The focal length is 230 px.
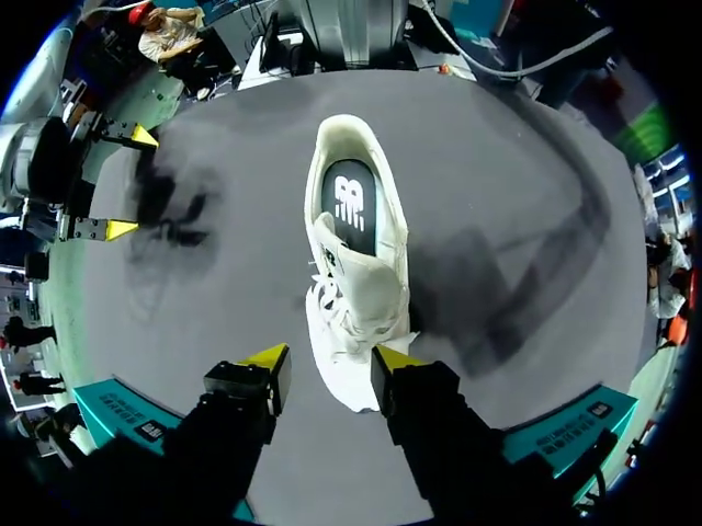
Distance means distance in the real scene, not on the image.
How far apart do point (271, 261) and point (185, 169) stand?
0.246m

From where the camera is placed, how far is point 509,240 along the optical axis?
24.9 cm

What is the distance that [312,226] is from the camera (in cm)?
19.1

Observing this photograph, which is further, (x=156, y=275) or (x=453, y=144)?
(x=156, y=275)

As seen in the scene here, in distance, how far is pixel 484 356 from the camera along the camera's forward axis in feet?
0.786

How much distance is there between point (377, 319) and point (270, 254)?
167mm

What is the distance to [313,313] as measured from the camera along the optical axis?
22.3 centimetres

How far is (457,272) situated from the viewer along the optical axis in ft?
0.835

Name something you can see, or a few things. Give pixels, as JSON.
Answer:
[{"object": "shoe", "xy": [357, 263]}, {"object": "dark insole", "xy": [352, 203]}]

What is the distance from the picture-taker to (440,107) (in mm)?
276

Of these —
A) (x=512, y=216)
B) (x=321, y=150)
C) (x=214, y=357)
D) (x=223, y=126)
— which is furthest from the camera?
(x=223, y=126)

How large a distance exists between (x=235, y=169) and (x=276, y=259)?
157mm

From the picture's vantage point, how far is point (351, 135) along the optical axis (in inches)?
6.90

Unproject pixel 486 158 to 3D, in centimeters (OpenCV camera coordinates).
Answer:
(20.8, -15.0, 26.2)

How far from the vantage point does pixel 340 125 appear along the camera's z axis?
0.553ft

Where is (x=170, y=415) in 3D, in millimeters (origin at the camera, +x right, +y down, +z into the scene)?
(-314, 282, 264)
